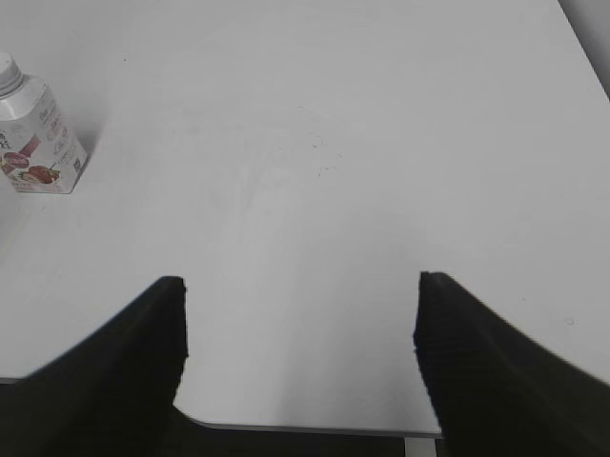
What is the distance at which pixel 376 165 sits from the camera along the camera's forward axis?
1.511 feet

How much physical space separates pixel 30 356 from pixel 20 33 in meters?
0.448

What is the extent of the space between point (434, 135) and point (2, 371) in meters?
0.427

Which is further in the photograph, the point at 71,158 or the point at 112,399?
the point at 71,158

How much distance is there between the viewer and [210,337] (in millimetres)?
358

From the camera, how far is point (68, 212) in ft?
1.413

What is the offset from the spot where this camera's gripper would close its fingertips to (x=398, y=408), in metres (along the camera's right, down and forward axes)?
(0.065, 0.112, 0.205)

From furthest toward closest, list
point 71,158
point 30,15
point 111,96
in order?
point 30,15 > point 111,96 > point 71,158

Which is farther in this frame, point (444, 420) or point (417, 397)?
point (417, 397)

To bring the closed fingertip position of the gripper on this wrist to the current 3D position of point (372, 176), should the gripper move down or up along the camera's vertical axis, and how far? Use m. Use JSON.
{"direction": "up", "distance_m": 0.059}

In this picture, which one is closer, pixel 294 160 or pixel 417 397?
pixel 417 397

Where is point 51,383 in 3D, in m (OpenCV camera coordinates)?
(-0.040, 0.027, 0.073)

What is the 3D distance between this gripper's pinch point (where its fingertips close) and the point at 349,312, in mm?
256

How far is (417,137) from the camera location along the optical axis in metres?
0.482

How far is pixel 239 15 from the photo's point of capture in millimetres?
619

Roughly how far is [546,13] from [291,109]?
1.220ft

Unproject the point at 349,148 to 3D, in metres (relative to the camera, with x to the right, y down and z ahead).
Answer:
(0.043, -0.064, 0.475)

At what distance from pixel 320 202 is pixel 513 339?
1.149 feet

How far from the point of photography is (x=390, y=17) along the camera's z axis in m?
0.611

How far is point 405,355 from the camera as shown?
1.142 ft

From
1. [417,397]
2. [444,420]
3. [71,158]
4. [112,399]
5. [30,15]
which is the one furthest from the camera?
[30,15]

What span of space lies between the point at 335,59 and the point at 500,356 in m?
0.523

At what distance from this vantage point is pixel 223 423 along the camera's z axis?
0.322 metres

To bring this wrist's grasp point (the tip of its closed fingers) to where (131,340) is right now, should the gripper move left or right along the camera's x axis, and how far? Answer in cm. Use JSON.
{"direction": "left", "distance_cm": 3.1}

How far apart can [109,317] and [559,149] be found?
442 millimetres

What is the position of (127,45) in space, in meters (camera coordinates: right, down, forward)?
(-0.222, -0.205, 0.583)

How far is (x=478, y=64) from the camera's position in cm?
55.1
